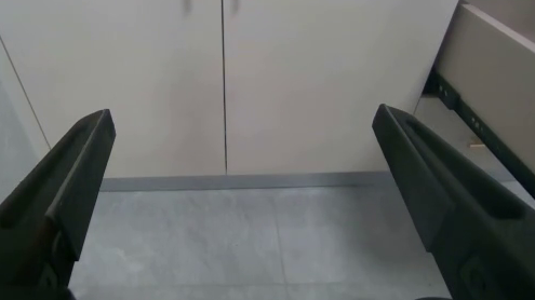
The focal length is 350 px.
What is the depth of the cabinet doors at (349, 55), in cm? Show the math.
Physical size ≈ 39.1 cm
Edges: (225, 55), (435, 55)
Apparent size = 435 - 225 = 210 px
Depth = focal length × physical size / apparent size = 350 × 39.1 / 210 = 65.2 cm
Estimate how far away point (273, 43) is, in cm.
63.0
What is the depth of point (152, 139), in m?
0.779
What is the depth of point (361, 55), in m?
0.649
